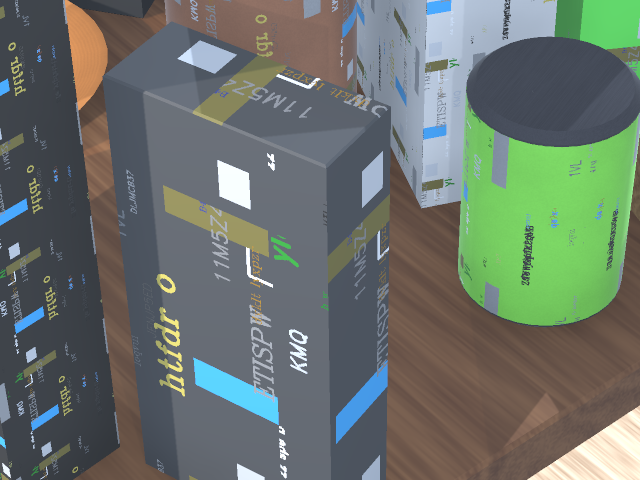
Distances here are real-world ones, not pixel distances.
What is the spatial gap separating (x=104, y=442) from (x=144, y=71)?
0.19 metres

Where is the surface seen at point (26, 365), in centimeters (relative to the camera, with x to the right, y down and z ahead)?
(-11.1, 4.7, 71.3)

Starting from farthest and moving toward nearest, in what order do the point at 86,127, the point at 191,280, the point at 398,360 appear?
the point at 86,127, the point at 398,360, the point at 191,280

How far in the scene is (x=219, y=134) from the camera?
2.058 feet

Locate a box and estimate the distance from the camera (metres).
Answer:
(252,261), 0.657 metres

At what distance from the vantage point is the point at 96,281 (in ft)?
2.36

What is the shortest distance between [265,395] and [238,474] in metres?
0.06

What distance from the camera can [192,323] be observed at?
0.70 metres

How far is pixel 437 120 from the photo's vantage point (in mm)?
862

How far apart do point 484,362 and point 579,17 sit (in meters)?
0.16

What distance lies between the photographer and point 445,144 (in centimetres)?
87.3

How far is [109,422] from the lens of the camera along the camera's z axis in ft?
2.52

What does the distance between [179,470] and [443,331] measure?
0.14m

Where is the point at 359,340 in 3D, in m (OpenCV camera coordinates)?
(0.014, 0.036, 0.680)

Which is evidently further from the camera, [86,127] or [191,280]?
[86,127]

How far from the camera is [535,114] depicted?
77.0 centimetres

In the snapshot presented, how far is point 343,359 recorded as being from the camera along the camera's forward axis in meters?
0.67

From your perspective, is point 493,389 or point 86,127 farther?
point 86,127
